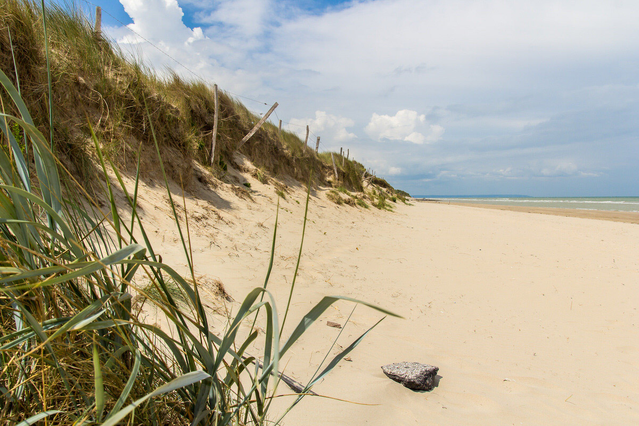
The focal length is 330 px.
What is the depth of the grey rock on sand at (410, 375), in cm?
204.5
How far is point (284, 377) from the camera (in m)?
1.616
